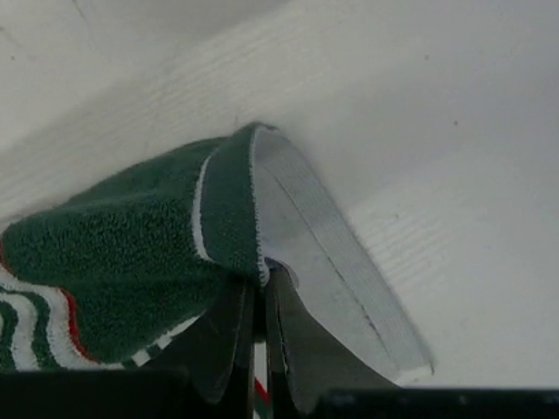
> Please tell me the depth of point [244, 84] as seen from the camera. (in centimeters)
27.6
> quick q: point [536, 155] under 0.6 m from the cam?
yes
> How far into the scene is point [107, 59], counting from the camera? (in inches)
10.8
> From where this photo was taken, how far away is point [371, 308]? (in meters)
0.295
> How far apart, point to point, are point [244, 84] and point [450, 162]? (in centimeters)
11.4
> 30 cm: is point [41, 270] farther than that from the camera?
no
